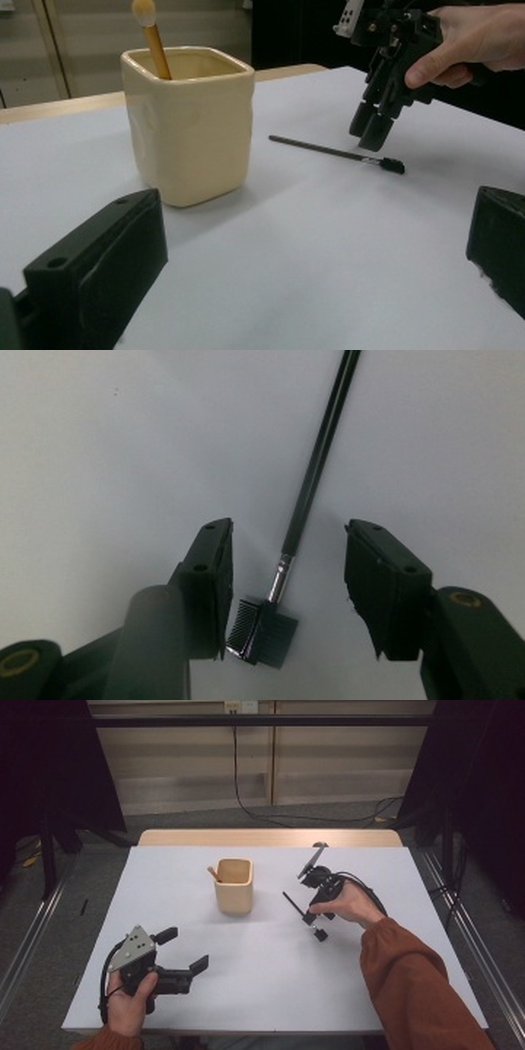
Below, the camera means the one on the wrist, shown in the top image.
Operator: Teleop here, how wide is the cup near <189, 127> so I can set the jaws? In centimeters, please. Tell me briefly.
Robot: A grasp on the cup near <189, 127> requires a jaw opening of about 9.6 centimeters.
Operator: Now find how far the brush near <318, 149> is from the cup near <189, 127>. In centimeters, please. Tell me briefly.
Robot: Between the cup near <189, 127> and the brush near <318, 149>, the distance is 18.9 centimeters.
